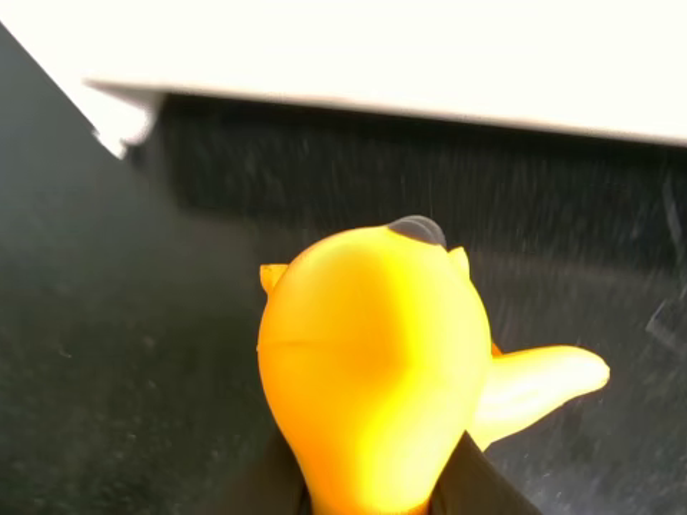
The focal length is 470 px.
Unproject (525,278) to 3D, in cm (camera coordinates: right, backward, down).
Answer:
(11.1, -28.2, 1.3)

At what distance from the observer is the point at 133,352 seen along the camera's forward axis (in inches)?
11.25

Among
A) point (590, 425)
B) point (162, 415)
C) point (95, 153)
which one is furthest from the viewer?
point (95, 153)

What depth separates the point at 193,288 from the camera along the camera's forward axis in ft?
0.991

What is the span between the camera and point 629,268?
27.8 centimetres

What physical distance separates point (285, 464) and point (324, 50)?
0.223 m

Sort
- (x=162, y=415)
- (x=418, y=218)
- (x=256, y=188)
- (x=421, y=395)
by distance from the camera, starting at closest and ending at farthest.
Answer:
(x=421, y=395) < (x=162, y=415) < (x=418, y=218) < (x=256, y=188)

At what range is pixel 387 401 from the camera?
0.218 ft

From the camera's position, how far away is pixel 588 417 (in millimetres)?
244

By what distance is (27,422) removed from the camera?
10.75 inches

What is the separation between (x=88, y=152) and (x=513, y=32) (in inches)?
12.52

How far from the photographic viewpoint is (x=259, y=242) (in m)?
0.312

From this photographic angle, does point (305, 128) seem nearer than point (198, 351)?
No

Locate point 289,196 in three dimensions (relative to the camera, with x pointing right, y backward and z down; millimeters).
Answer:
(-38, -326, -43)

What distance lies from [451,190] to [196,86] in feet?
0.566

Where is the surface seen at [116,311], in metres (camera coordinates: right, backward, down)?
(-0.147, -0.300, 0.035)

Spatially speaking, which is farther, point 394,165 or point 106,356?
point 394,165

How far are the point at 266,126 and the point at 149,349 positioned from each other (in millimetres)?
183

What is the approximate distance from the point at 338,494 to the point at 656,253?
28.9 centimetres

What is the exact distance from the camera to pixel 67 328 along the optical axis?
0.298 metres

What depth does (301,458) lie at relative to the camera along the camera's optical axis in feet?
0.220

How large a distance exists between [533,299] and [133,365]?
245 mm

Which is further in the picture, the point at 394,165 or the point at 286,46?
the point at 394,165
